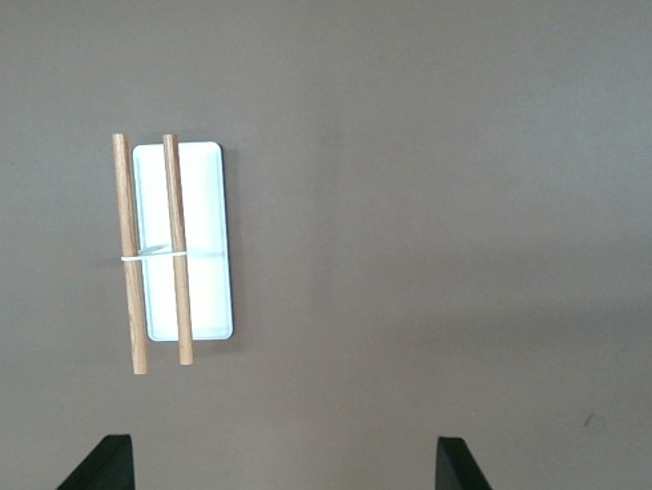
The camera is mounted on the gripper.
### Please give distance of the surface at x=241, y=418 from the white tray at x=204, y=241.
23.4 centimetres

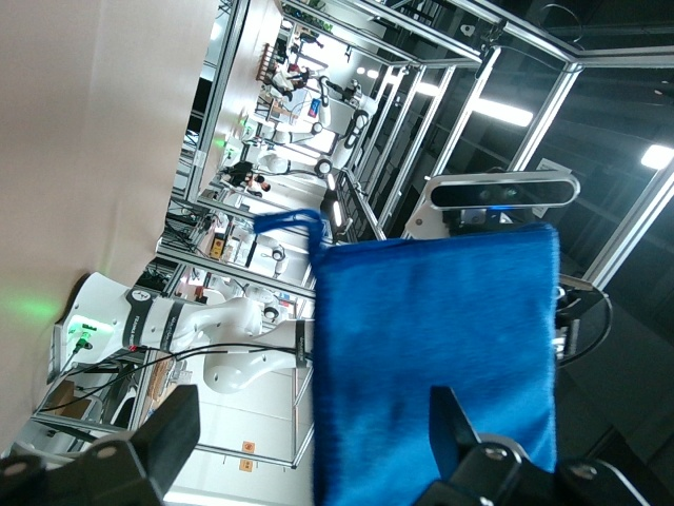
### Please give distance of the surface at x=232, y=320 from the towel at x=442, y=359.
80.4 centimetres

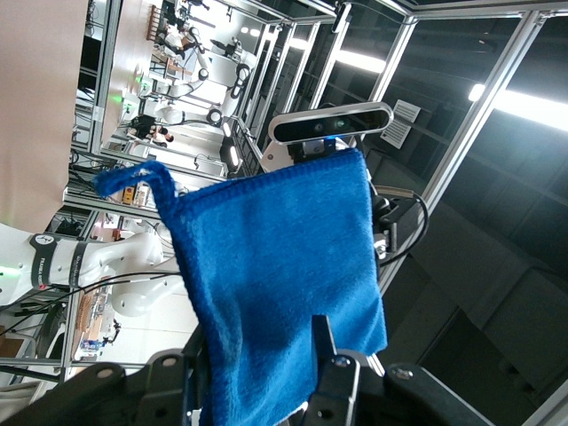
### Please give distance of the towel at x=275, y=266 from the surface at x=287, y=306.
2.1 centimetres

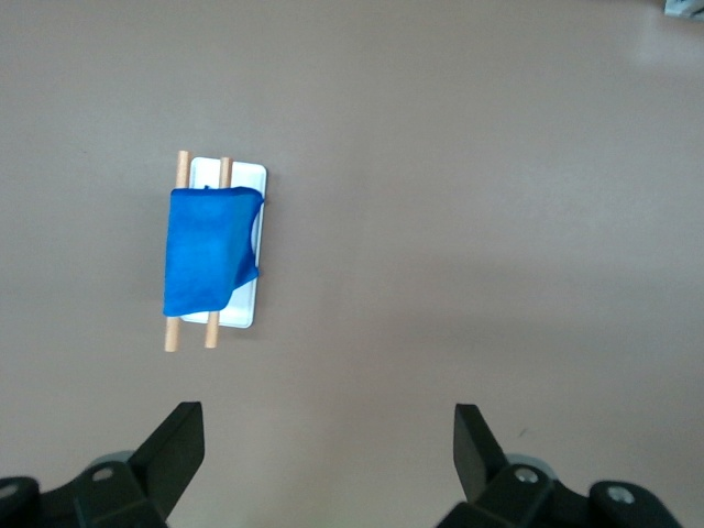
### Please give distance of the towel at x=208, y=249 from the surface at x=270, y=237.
13.3 centimetres

